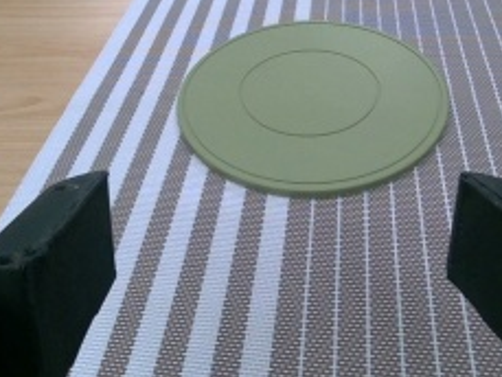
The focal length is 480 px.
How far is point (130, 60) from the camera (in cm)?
34.1
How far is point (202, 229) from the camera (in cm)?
23.3
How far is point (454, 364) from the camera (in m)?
0.18
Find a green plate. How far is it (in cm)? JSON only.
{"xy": [312, 108], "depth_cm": 27.9}
